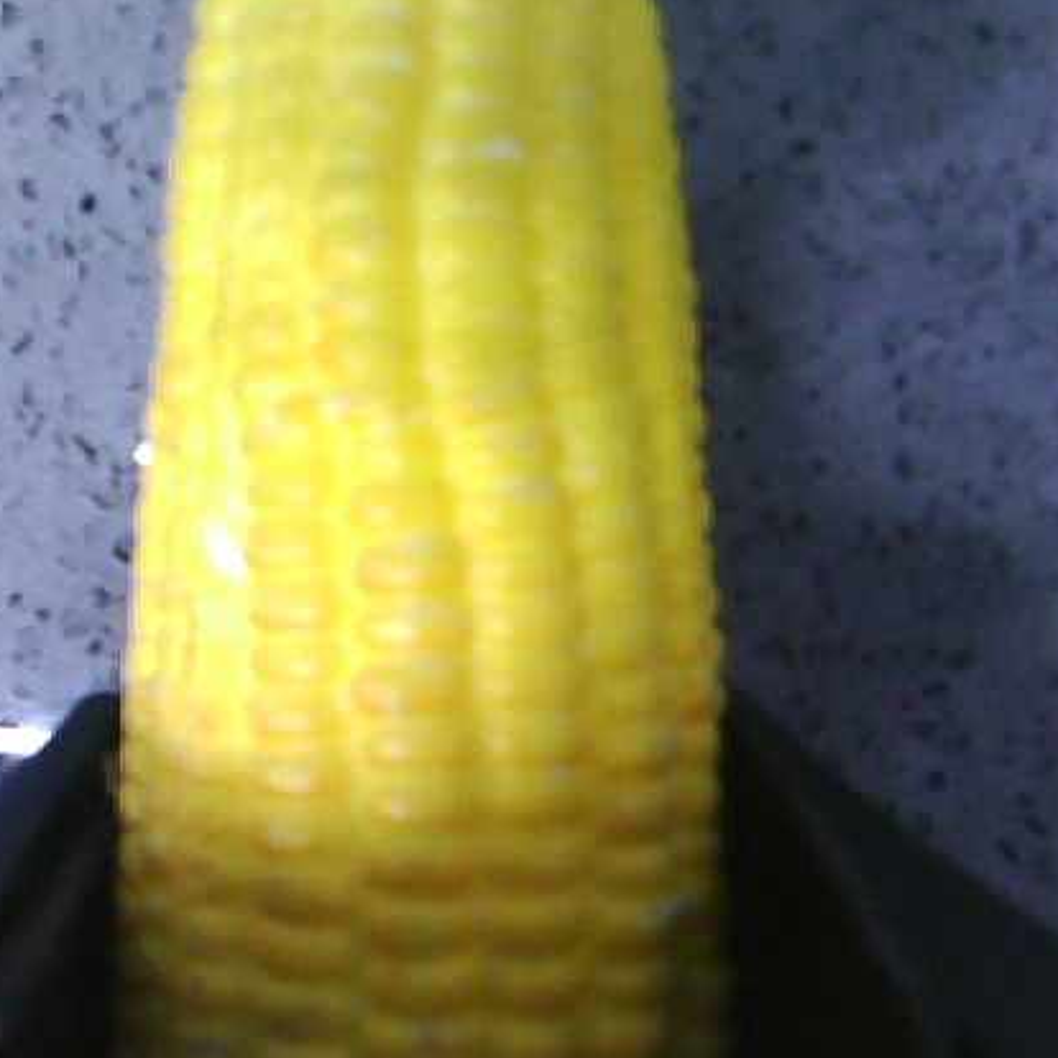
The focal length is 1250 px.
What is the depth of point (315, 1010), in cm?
8.1
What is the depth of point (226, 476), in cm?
8.6
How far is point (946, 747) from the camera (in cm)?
12.9
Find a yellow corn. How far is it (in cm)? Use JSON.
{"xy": [422, 683], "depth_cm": 8.0}
